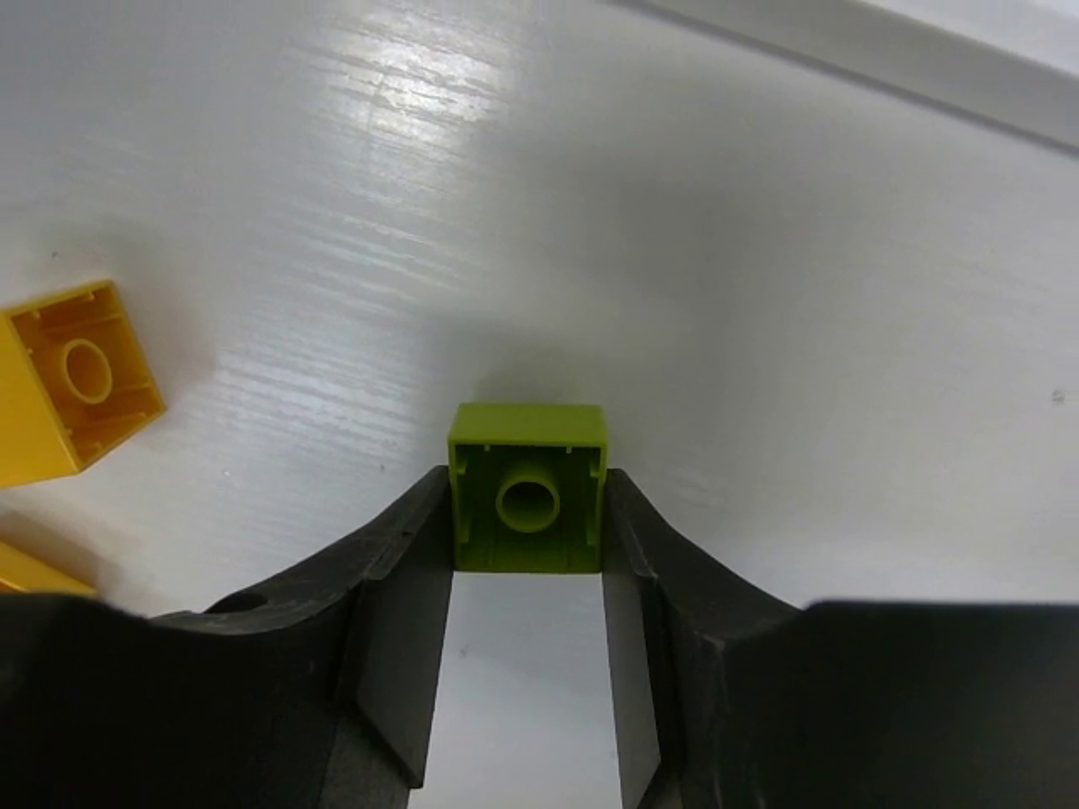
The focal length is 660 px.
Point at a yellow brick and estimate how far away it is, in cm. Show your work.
Location: (80, 395)
Edge pixels: (38, 301), (87, 464)
Size in the image = √((87 − 38)² + (464 − 301)²) = 170 px
True size ≈ 3.1 cm
Depth = focal length × true size ÷ size in the image = 660 × 3.1 ÷ 170 = 12.0 cm
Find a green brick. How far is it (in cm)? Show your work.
Location: (526, 462)
Edge pixels: (527, 405), (527, 572)
Size in the image = 572 − 405 = 167 px
True size ≈ 3.5 cm
Depth = focal length × true size ÷ size in the image = 660 × 3.5 ÷ 167 = 13.8 cm
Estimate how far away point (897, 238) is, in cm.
14.1
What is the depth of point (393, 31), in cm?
12.4
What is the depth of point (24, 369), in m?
0.115
